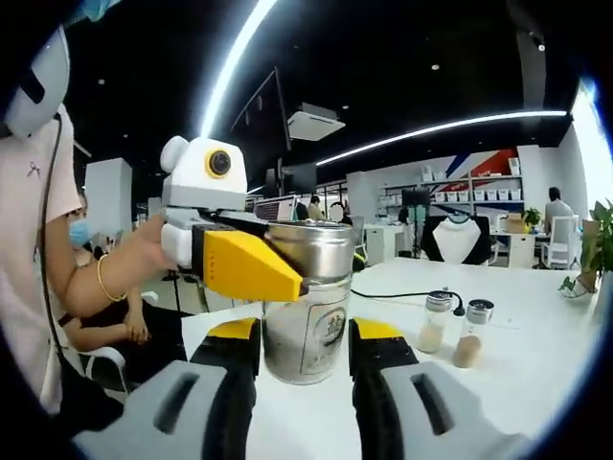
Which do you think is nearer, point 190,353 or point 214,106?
point 190,353

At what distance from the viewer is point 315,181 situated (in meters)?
2.060

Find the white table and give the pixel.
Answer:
[536,364]

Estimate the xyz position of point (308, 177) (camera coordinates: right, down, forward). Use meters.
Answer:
(0.055, -0.537, 2.073)

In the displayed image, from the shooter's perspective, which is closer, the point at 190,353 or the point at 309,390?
the point at 309,390

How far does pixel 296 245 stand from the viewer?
0.080 meters

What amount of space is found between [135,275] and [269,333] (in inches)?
7.30

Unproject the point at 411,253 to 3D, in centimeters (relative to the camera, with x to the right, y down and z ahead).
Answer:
(215.3, 49.1, 361.1)

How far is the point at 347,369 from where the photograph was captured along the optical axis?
0.974 ft

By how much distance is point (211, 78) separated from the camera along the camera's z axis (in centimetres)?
182.3

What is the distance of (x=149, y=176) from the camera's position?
4.161 metres

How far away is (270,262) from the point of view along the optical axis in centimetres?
6.8

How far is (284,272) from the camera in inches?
2.57

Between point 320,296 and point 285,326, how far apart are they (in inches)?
0.83

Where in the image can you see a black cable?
(393, 295)

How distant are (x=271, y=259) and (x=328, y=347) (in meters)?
0.053

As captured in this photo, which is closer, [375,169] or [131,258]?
[131,258]

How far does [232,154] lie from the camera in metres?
0.163
